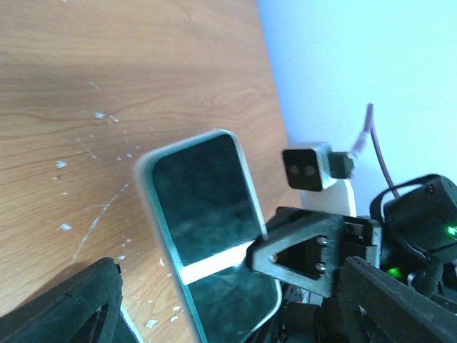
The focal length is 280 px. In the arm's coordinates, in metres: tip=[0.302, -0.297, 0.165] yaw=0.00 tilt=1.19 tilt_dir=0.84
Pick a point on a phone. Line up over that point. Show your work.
Phone: at (196, 186)
Going straight down, the gripper lands at: (15, 270)
Gap right in the picture ≈ 0.042 m
Gap up in the picture ≈ 0.049 m
Picture right, in the arm's axes = (cos(yaw), sin(yaw)) = (cos(0.00), sin(0.00)) = (1.000, 0.000)
Picture up, in the arm's axes = (-sin(yaw), cos(yaw)) = (0.000, 1.000)
Move = gap right × picture right + gap up × picture up = 0.042 × (1.000, 0.000) + 0.049 × (0.000, 1.000) = (0.042, 0.049) m
Target = tip + move = (0.302, -0.297) + (0.042, 0.049) = (0.344, -0.248) m
Distance to move = √(0.042² + 0.049²) = 0.065 m
Lined up to begin with (within 0.02 m)? 0.065 ≥ 0.02, so no
